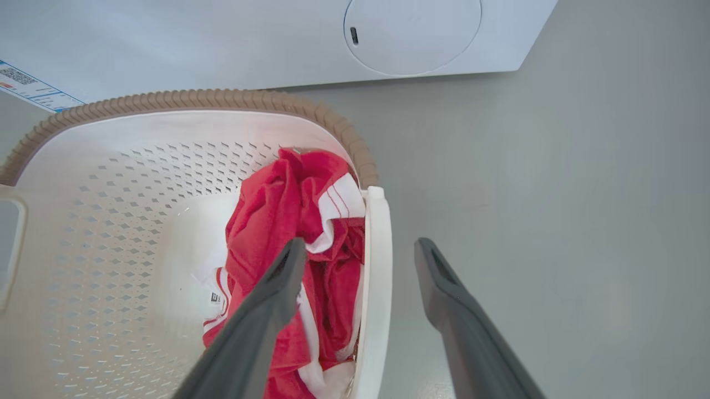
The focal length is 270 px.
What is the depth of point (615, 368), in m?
0.217
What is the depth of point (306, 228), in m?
0.180
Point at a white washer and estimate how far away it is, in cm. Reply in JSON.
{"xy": [250, 39], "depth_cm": 22.6}
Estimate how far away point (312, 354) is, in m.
0.167
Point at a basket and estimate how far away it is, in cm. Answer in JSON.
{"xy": [138, 166], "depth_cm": 25.0}
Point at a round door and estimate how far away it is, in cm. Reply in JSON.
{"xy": [414, 34], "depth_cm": 21.0}
